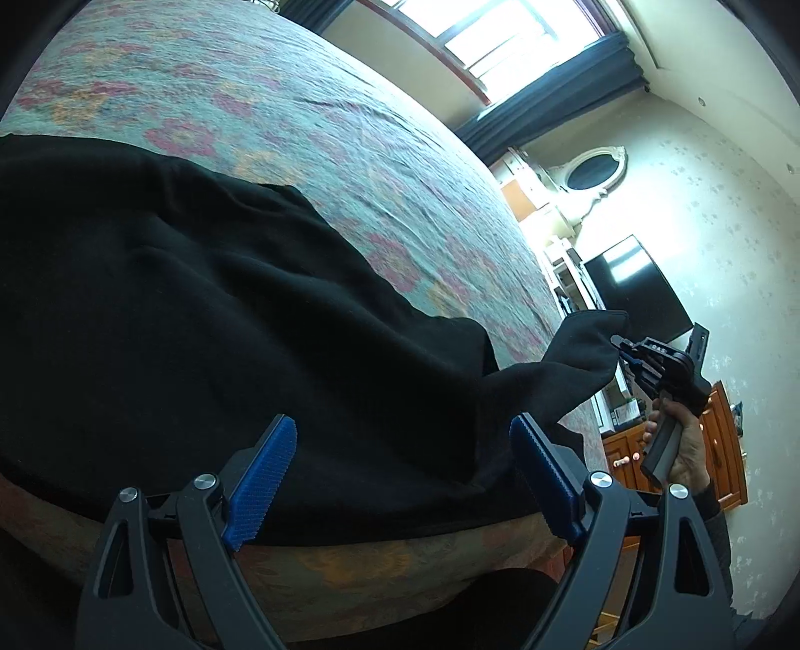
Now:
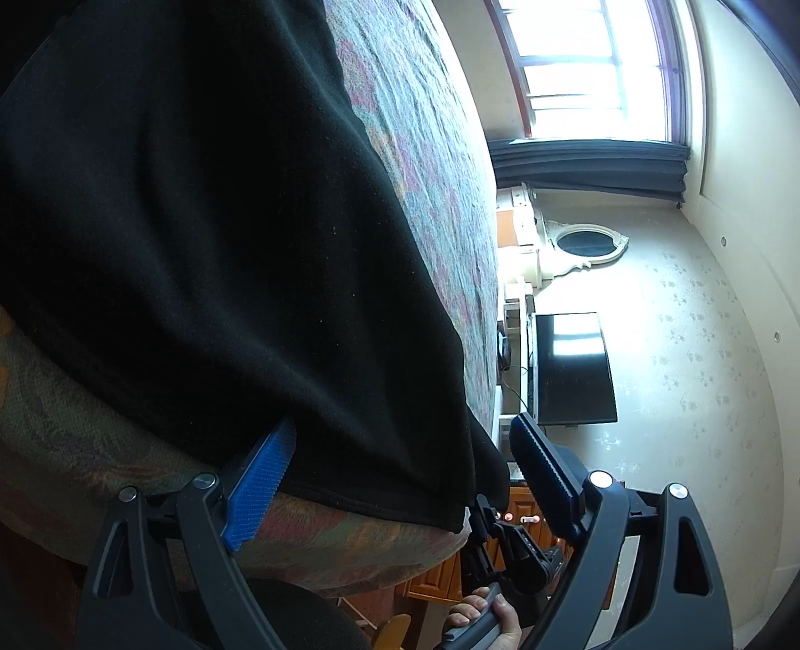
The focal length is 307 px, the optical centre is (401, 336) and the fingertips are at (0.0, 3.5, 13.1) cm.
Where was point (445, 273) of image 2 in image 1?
[511, 331]
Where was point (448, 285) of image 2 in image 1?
[517, 337]
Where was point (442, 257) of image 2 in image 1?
[503, 322]
